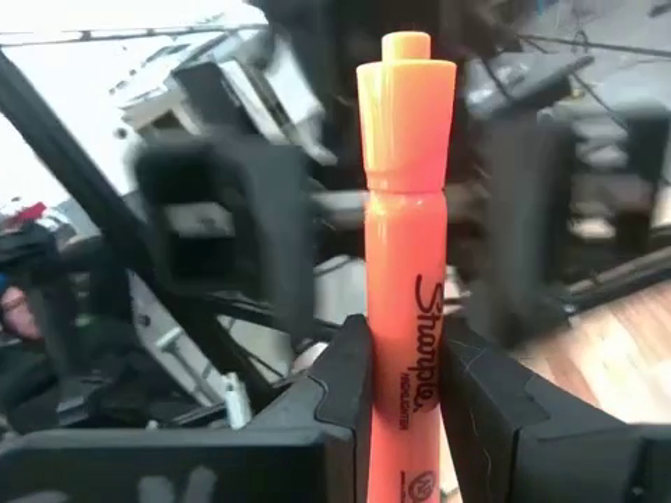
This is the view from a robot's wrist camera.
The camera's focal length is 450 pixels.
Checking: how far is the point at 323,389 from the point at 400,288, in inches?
1.0 inches
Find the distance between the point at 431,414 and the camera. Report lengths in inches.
3.7 inches
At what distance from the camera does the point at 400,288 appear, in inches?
3.4 inches
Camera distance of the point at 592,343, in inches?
18.3 inches
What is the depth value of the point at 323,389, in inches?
2.7 inches
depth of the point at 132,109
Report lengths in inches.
145.0 inches
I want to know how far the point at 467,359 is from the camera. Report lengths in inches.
3.1 inches
